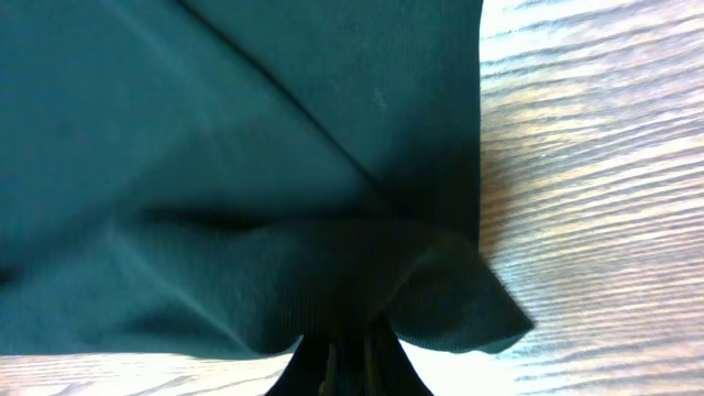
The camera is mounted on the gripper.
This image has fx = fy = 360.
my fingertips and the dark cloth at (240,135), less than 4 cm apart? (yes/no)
no
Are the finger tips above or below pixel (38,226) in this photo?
below
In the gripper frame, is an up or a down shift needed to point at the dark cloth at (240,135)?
up
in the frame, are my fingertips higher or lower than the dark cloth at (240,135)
lower
